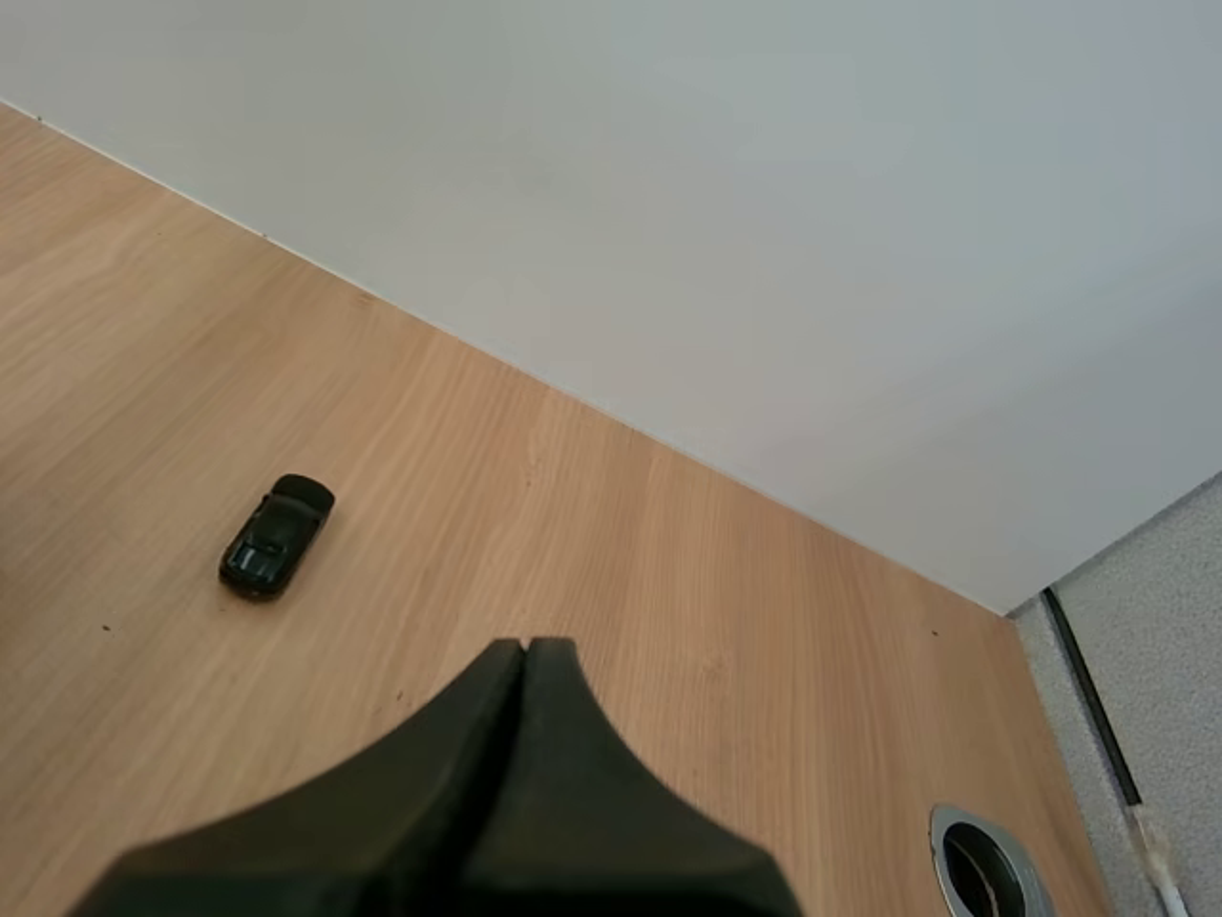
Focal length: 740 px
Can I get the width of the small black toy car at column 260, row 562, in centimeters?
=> Something like 2.7 cm.
